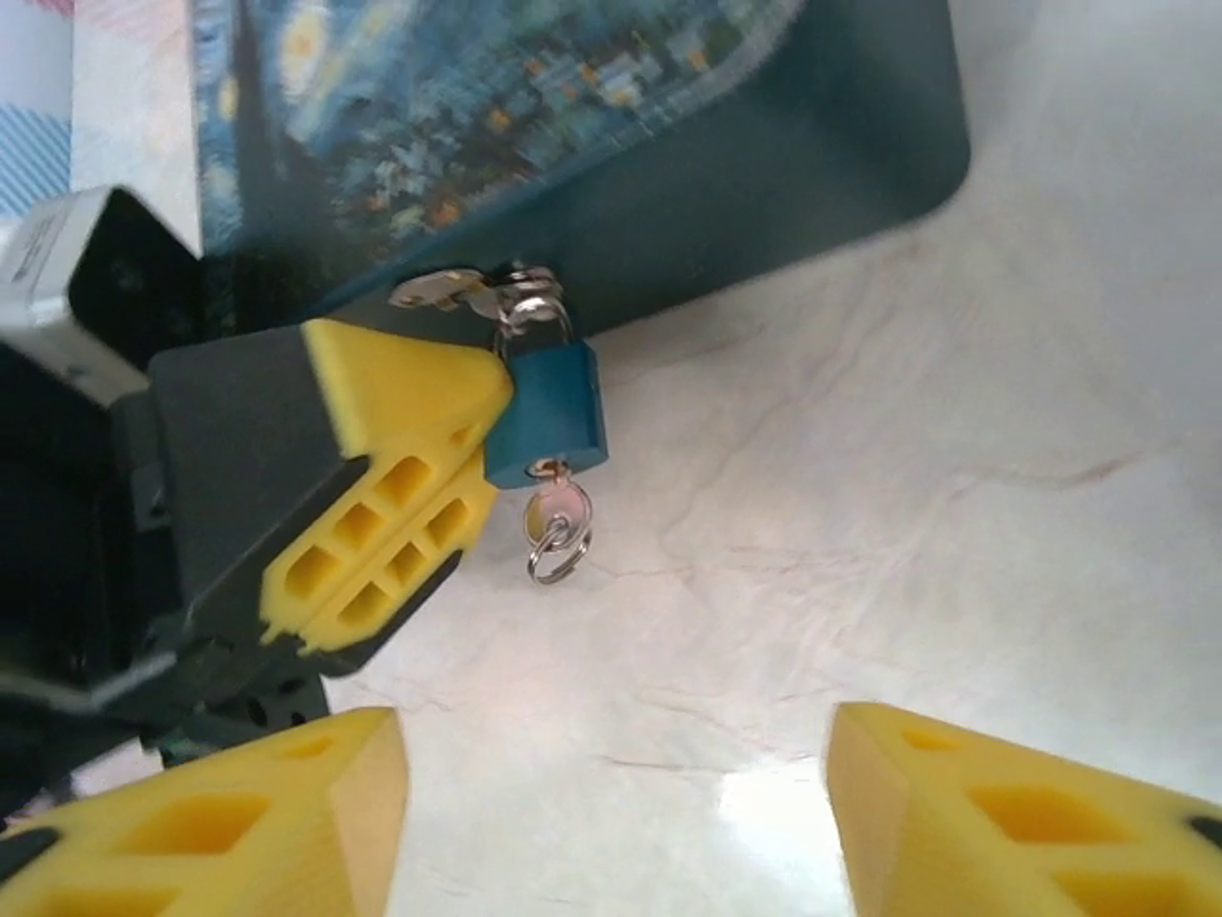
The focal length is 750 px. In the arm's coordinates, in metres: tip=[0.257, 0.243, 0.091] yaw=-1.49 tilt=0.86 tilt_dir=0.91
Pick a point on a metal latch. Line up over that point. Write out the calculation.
Metal latch: at (459, 291)
Where the gripper would land: (872, 650)
Error right in the image ≈ -0.052 m
Error up in the image ≈ 0.072 m
Image right, in the arm's axes = (cos(yaw), sin(yaw)) = (cos(-1.49), sin(-1.49)) = (0.081, -0.997)
Image up, in the arm's axes = (-sin(yaw), cos(yaw)) = (0.997, 0.081)
Move = error right · image right + error up · image up = -0.052 · (0.081, -0.997) + 0.072 · (0.997, 0.081) = (0.068, 0.058) m
Target = tip + move = (0.257, 0.243) + (0.068, 0.058) = (0.325, 0.301) m
Distance to move = √(0.068² + 0.058²) = 0.089 m
Lined up before the move (within 0.02 m)? 0.089 ≥ 0.02, so no
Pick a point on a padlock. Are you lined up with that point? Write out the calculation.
Padlock: at (545, 411)
Where the gripper would land: (872, 650)
Error right in the image ≈ -0.041 m
Error up in the image ≈ 0.048 m
Image right, in the arm's axes = (cos(yaw), sin(yaw)) = (cos(-1.49), sin(-1.49)) = (0.081, -0.997)
Image up, in the arm's axes = (-sin(yaw), cos(yaw)) = (0.997, 0.081)
Move = error right · image right + error up · image up = -0.041 · (0.081, -0.997) + 0.048 · (0.997, 0.081) = (0.045, 0.045) m
Target = tip + move = (0.257, 0.243) + (0.045, 0.045) = (0.302, 0.288) m
Distance to move = √(0.045² + 0.045²) = 0.064 m
Lined up (within 0.02 m)? 0.064 ≥ 0.02, so no
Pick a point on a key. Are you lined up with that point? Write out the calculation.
Key: at (556, 509)
Where the gripper would land: (872, 650)
Error right in the image ≈ -0.038 m
Error up in the image ≈ 0.029 m
Image right, in the arm's axes = (cos(yaw), sin(yaw)) = (cos(-1.49), sin(-1.49)) = (0.081, -0.997)
Image up, in the arm's axes = (-sin(yaw), cos(yaw)) = (0.997, 0.081)
Move = error right · image right + error up · image up = -0.038 · (0.081, -0.997) + 0.029 · (0.997, 0.081) = (0.026, 0.040) m
Target = tip + move = (0.257, 0.243) + (0.026, 0.040) = (0.283, 0.283) m
Distance to move = √(0.026² + 0.040²) = 0.048 m
Lined up (within 0.02 m)? 0.048 ≥ 0.02, so no
